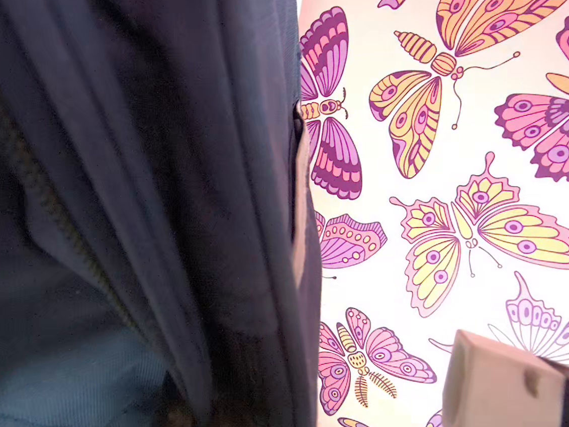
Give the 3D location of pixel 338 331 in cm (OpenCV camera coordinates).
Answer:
(9.2, 21.0, 72.4)

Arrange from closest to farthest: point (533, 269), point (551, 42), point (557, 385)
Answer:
point (557, 385), point (551, 42), point (533, 269)

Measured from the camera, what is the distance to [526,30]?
0.59 meters

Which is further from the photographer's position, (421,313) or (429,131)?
(421,313)

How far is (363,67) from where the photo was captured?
641 mm

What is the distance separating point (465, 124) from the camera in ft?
2.06

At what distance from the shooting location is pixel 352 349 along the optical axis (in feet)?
2.37

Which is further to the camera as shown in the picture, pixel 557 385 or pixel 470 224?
pixel 470 224

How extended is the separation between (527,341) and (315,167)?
41.0cm

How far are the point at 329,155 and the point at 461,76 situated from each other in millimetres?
231

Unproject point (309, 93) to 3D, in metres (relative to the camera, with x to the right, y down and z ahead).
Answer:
(0.042, -0.218, 0.665)

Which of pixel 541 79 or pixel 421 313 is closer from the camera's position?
pixel 541 79

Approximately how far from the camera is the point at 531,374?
11.5cm

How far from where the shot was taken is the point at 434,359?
27.39 inches

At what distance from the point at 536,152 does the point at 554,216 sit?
9.3 cm

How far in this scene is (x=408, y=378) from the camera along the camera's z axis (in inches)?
27.93

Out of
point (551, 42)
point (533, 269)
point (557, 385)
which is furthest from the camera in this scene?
point (533, 269)

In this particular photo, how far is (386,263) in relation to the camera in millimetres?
686

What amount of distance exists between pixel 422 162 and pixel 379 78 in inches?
6.11

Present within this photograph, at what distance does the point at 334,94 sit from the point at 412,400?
53.5cm

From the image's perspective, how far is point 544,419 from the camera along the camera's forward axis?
11.3 centimetres

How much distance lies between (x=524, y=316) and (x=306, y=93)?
48.5 cm

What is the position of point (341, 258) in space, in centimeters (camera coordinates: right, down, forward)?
(9.7, 7.7, 70.1)
